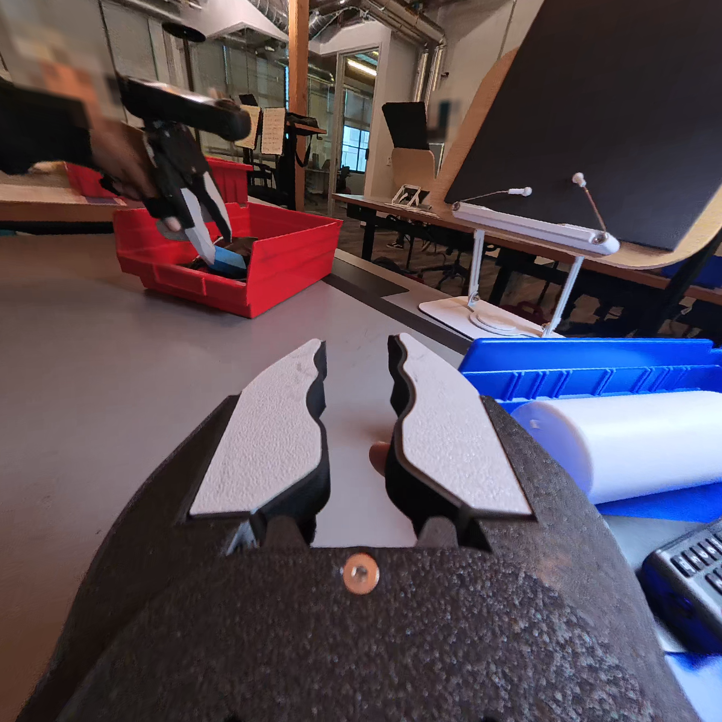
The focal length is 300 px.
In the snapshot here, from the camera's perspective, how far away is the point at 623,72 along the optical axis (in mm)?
337

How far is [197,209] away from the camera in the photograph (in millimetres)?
368

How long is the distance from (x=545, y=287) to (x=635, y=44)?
7.831 ft

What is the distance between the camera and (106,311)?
375 mm

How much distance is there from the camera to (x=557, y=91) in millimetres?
379

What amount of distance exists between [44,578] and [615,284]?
5.785 ft

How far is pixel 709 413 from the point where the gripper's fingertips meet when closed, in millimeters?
271

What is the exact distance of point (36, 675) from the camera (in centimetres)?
12.3

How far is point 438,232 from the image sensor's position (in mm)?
1812

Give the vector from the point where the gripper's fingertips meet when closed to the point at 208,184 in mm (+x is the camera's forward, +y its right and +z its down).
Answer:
(252, -199, -222)

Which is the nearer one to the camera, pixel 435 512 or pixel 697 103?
pixel 435 512

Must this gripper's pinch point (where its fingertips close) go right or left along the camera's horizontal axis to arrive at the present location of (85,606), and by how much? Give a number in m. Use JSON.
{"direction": "left", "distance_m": 0.044}

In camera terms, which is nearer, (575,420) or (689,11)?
(575,420)

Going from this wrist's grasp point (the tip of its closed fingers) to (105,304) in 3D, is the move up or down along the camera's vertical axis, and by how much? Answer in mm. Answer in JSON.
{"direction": "up", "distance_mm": 64}

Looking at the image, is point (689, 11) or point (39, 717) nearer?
point (39, 717)

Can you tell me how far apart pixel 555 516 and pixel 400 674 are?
4.1 centimetres

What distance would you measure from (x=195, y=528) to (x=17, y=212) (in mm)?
837

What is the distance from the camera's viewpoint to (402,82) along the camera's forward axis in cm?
449.5

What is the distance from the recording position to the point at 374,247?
426.5 cm

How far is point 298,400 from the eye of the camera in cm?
9.1

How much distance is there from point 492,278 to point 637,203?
3.750 meters

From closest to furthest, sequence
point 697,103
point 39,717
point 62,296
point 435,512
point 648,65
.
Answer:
point 39,717 < point 435,512 < point 697,103 < point 648,65 < point 62,296

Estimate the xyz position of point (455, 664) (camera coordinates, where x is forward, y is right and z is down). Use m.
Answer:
(0.040, 0.013, 0.040)

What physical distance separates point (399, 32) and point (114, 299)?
5455 millimetres

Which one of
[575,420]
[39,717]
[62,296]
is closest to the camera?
[39,717]

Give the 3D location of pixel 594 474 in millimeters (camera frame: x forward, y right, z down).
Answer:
(179, 138, 67)

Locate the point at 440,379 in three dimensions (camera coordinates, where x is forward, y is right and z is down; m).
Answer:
(0.100, 0.026, 0.006)
